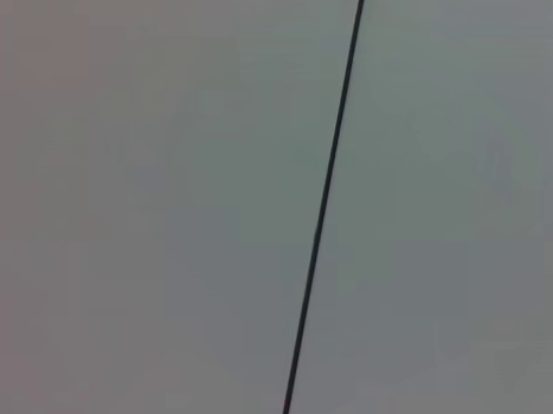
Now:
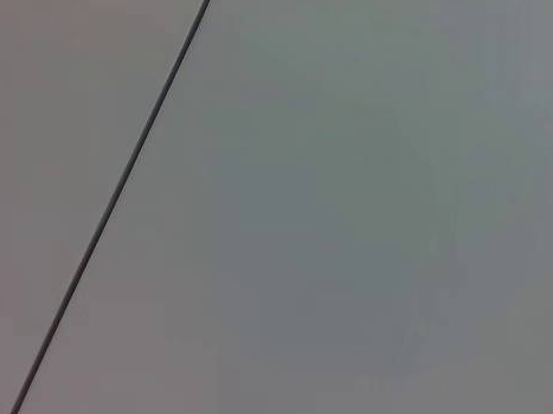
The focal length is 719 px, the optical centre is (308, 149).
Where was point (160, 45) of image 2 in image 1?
[317, 111]
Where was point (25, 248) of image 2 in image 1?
[243, 332]
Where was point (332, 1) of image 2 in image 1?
[469, 28]
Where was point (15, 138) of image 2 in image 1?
[211, 229]
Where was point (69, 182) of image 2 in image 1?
[267, 260]
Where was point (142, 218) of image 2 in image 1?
[341, 281]
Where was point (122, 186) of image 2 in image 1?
[314, 253]
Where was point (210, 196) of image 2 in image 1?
[399, 247]
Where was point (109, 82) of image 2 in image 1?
[280, 157]
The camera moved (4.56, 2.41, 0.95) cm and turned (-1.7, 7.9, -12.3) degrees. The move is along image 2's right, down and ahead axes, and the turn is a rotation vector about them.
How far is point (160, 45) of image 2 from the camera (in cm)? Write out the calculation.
Same point in image 1: (317, 111)
Lens distortion: small
With the camera's turn undone = (317, 111) rotated by (1.7, -7.9, 12.3) degrees = (228, 81)
Parallax in x = 228 - 160 = 68 px
Pixels from centre = 228 - 308 = -80 px
Depth = (focal length * move right - pixels from centre * move ahead) / parallax = (719 * 4.56 - (-80) * 0.95) / 68 = (3278.64 - (-76)) / 68 = 3354.64 / 68 = 49.3 cm
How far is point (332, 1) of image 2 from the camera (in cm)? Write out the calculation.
Same point in image 1: (469, 28)
Lens distortion: small
With the camera's turn undone = (469, 28) rotated by (1.7, -7.9, 12.3) degrees = (392, 35)
Parallax in x = 392 - 332 = 60 px
Pixels from centre = 392 - 308 = 84 px
Depth = (focal length * move right - pixels from centre * move ahead) / parallax = (719 * 4.56 - 84 * 0.95) / 60 = (3278.64 - 79.8) / 60 = 3198.84 / 60 = 53.3 cm
